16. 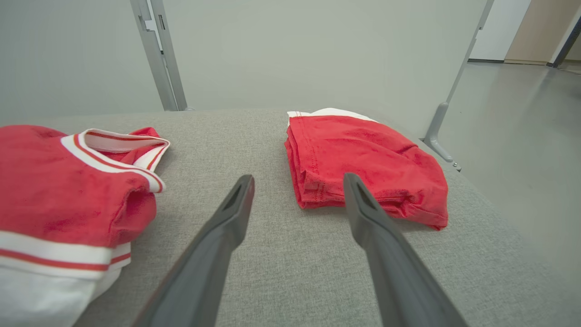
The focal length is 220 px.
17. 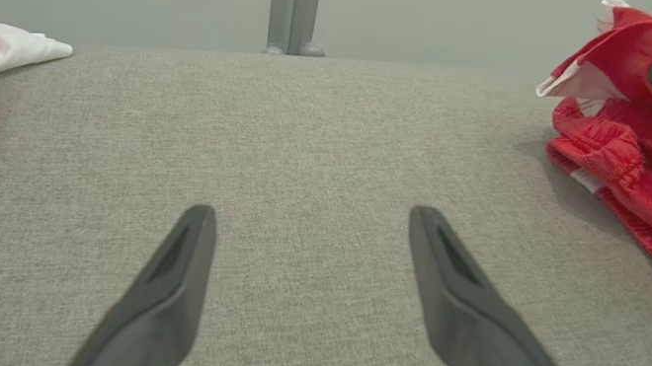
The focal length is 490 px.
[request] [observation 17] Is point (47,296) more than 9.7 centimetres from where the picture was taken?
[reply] Yes.
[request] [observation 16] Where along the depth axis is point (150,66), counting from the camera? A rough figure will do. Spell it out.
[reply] Sixty-five centimetres.
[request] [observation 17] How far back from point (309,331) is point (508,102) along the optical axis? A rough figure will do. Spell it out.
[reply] Twenty-one centimetres.
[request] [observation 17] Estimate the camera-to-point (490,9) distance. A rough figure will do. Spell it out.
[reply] Seventy-eight centimetres.
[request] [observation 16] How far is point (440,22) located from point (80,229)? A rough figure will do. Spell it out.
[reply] Ninety-seven centimetres.
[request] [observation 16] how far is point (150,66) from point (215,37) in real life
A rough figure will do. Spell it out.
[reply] Twenty-one centimetres.
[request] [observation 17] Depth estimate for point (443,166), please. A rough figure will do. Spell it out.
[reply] Twenty-nine centimetres.
